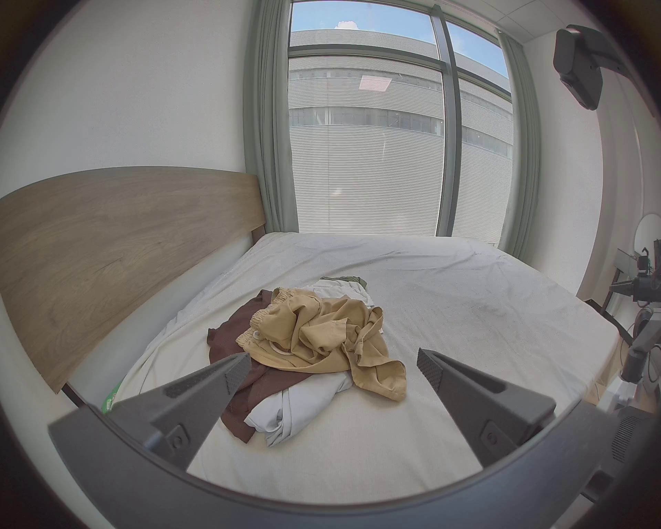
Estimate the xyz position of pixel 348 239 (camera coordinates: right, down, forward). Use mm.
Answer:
(131, -171, 1222)

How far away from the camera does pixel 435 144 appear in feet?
4.056

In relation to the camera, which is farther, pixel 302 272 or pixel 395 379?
pixel 302 272

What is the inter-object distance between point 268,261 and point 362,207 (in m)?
0.968

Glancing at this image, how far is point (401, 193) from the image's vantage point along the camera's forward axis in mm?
1421

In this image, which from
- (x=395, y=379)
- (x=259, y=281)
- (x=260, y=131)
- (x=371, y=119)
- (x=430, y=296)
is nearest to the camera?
(x=395, y=379)

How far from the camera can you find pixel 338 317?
0.384 meters

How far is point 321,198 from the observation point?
1.455 m

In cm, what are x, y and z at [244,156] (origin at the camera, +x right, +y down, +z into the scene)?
(-64.7, -82.3, 114.7)

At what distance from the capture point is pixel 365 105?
114.0 centimetres

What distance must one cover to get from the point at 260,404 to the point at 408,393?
0.907 feet

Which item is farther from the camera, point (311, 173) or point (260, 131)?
point (311, 173)

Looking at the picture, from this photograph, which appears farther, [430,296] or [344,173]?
[344,173]

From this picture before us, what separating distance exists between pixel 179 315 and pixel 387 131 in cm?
176.8

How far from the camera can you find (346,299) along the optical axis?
41.3 centimetres

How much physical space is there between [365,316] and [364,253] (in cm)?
60.9

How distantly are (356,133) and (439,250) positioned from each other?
1.109 m

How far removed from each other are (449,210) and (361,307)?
1.474 metres

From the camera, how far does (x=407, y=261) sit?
0.878 m

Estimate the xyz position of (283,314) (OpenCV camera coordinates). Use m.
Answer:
(-0.089, 0.095, 0.325)

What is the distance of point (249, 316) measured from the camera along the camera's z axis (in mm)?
422

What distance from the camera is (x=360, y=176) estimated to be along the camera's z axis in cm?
137.8

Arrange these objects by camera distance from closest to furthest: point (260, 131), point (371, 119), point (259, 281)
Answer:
point (259, 281), point (260, 131), point (371, 119)
